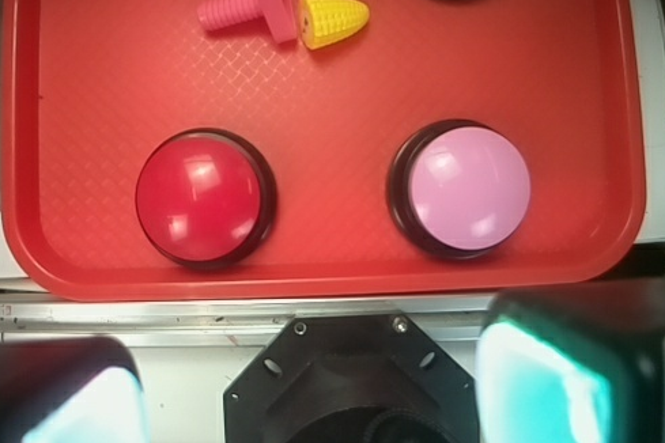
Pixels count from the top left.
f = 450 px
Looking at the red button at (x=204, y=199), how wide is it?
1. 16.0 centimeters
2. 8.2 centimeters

2. 8.2 centimeters

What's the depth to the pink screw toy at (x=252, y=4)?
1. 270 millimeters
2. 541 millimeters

1. 270 millimeters

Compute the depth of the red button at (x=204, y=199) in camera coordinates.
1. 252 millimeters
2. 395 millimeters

1. 252 millimeters

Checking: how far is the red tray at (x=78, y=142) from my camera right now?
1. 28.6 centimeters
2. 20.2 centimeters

1. 28.6 centimeters

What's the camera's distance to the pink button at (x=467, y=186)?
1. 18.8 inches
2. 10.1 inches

2. 10.1 inches

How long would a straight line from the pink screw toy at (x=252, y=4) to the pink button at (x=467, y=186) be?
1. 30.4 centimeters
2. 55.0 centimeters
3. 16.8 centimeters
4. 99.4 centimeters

3. 16.8 centimeters

